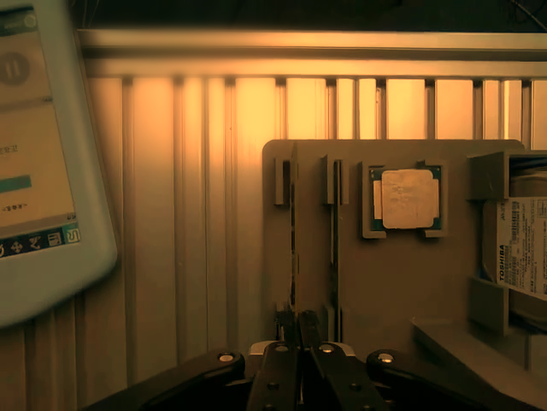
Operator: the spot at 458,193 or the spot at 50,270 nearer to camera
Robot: the spot at 50,270
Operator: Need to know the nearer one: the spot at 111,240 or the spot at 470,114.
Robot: the spot at 111,240
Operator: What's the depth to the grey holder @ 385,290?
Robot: roughly 0.261 meters
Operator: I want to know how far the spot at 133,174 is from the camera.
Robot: roughly 0.261 meters
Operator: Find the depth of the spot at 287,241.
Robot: roughly 0.260 meters
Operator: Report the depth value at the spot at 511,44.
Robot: roughly 0.270 meters
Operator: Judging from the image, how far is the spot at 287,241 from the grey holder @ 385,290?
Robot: roughly 0.085 meters
